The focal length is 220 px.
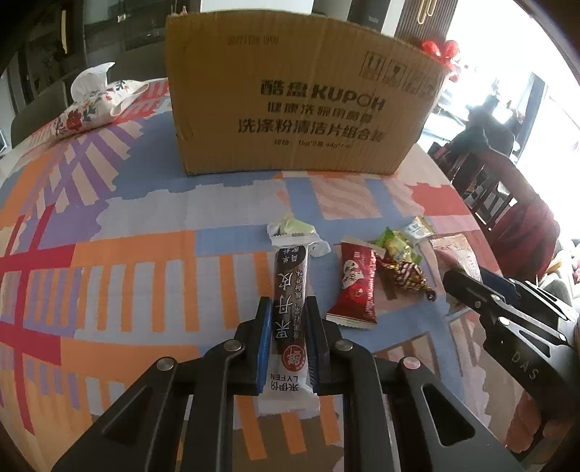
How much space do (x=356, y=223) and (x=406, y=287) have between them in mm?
70

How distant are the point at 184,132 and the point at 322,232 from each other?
13.7cm

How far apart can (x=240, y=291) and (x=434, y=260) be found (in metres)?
0.17

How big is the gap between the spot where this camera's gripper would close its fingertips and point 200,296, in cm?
5.6

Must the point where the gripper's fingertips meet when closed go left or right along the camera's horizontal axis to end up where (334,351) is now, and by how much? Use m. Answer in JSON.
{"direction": "right", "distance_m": 0.018}

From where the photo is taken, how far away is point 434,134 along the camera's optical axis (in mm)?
2009

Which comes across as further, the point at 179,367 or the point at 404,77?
the point at 404,77

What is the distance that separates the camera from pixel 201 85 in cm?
11.4

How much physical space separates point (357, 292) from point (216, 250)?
100 mm

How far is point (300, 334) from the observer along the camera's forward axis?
108 mm

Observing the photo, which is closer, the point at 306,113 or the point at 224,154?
the point at 306,113

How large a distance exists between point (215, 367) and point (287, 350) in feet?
0.15

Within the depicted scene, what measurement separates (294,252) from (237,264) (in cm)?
4.4

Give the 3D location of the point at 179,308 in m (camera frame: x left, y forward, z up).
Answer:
(0.069, 0.128, -0.040)

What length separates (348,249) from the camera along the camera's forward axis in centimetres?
15.4

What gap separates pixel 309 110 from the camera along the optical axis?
0.15m

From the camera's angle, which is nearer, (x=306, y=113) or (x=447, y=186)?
(x=306, y=113)

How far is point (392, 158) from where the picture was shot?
0.674ft

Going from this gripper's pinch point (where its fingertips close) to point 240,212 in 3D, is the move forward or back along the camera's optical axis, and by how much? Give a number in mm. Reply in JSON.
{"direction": "forward", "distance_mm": 43}

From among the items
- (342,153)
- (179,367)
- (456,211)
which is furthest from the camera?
(456,211)

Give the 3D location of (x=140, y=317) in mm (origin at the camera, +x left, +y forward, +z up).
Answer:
(97, 119, -47)

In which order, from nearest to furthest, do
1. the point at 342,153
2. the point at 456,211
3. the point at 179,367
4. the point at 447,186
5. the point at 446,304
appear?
the point at 179,367
the point at 446,304
the point at 342,153
the point at 456,211
the point at 447,186

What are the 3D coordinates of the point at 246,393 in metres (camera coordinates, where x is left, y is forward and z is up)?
(0.014, 0.064, -0.051)

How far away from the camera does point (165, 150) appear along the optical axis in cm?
20.8

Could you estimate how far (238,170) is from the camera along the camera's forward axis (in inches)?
7.71

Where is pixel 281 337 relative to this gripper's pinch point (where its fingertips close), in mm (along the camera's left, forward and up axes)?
(3, -22, -12)

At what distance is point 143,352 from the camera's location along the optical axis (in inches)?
4.25
